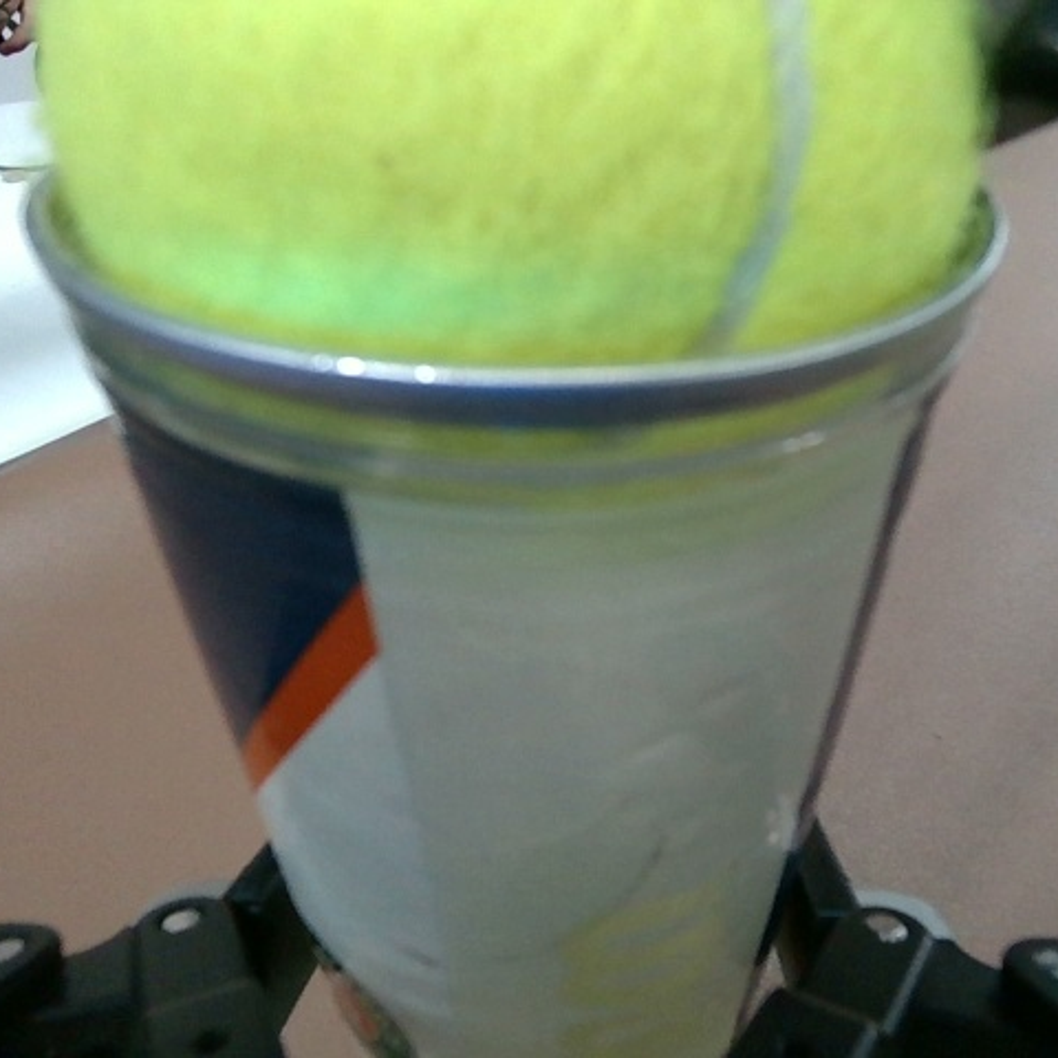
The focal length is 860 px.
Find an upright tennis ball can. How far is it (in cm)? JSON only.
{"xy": [607, 728], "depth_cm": 7.7}
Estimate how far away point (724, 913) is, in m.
0.103
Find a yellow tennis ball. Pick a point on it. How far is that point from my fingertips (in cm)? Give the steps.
Where the fingertips would meet: at (559, 861), depth ≈ 16.4 cm
Yellow tennis ball: at (494, 168), depth ≈ 5.4 cm
Ahead = object depth - fingertip depth = 5.4 - 16.4 = -11.0 cm
Right of the fingertips ≈ 0.3 cm
Down from the fingertips ≈ -8.6 cm
Distance = √(ahead² + right² + down²) = √((-11.0)² + 0.3² + (-8.6)²) = 14.0 cm
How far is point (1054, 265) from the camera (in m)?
0.631
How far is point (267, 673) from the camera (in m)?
0.078
